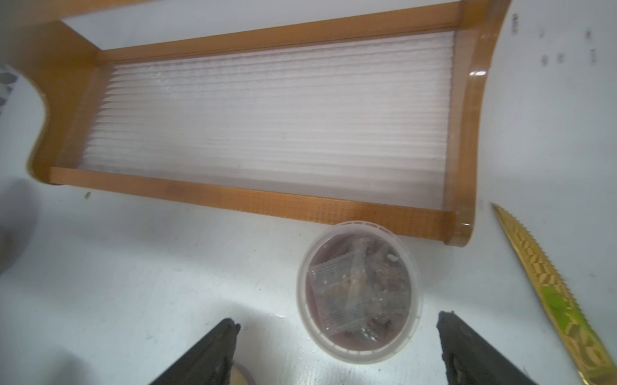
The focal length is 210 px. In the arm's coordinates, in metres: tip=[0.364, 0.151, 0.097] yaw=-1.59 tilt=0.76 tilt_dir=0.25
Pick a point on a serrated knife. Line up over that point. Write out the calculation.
Serrated knife: at (547, 289)
Where the gripper would land: (356, 295)
Error right in the image ≈ 0.133 m
Error up in the image ≈ 0.009 m
Image right, in the arm's axes = (cos(yaw), sin(yaw)) = (cos(-1.59), sin(-1.59)) = (-0.019, -1.000)
Image up, in the arm's axes = (-sin(yaw), cos(yaw)) = (1.000, -0.019)
Move = error right · image right + error up · image up = 0.133 · (-0.019, -1.000) + 0.009 · (1.000, -0.019) = (0.006, -0.133) m
New position = tip + move = (0.364, 0.151) + (0.006, -0.133) = (0.370, 0.018) m
Distance to move = √(0.006² + (-0.133)²) = 0.133 m
Lined up to begin with (within 0.02 m)? 0.133 ≥ 0.02, so no
